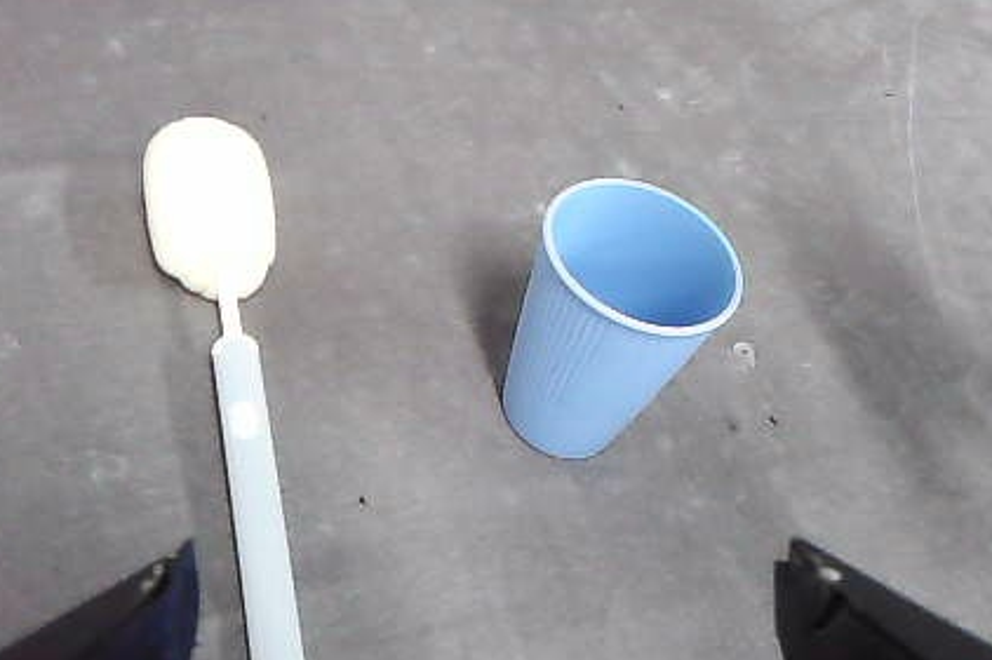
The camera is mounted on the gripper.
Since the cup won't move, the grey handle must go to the right in the image to meet it.
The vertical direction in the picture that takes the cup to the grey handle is down.
